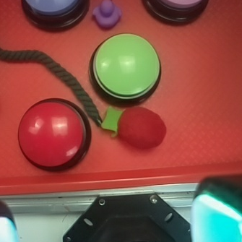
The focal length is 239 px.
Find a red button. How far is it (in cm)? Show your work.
Position in the image: (53, 132)
Edges: (18, 134), (90, 134)
Size in the image = 90 - 18 = 72 px
Real size: about 7.9 cm
Distance = focal length * real size / size in the image = 239 * 7.9 / 72 = 26.2 cm
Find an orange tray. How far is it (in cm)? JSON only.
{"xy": [214, 97], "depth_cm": 29.7}
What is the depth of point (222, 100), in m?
0.297
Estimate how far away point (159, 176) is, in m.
0.282
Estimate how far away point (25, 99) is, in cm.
29.3
